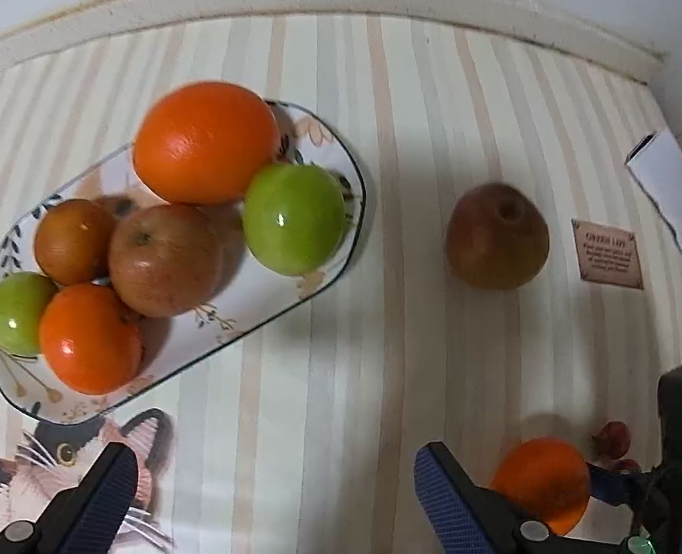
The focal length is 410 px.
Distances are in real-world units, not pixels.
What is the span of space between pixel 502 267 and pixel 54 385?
0.283 m

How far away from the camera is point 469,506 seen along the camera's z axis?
0.268ft

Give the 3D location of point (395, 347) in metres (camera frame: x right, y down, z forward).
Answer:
(0.033, 0.042, 0.245)

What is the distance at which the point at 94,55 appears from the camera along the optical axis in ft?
1.019

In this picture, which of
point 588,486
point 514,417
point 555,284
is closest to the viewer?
point 588,486

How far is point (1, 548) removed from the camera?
0.150 feet

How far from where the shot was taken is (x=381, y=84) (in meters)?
0.306

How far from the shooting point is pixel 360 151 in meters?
0.285

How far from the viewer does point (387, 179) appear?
0.279 m

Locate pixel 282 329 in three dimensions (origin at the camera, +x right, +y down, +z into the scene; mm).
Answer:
(-35, 31, 243)

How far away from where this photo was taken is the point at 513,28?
33.4 cm

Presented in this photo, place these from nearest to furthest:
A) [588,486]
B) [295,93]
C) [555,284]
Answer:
[588,486]
[555,284]
[295,93]

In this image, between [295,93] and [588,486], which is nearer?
[588,486]

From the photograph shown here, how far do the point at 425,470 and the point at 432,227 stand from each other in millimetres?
189

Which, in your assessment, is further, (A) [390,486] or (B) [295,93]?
(B) [295,93]

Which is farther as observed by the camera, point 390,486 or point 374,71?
point 374,71

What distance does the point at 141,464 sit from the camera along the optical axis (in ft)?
0.695

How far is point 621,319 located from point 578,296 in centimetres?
4.7

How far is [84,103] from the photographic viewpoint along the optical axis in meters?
0.292

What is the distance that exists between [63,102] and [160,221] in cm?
23.8

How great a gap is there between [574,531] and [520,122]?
1.031 ft

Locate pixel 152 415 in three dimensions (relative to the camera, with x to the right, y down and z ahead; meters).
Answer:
(-0.114, 0.084, 0.222)
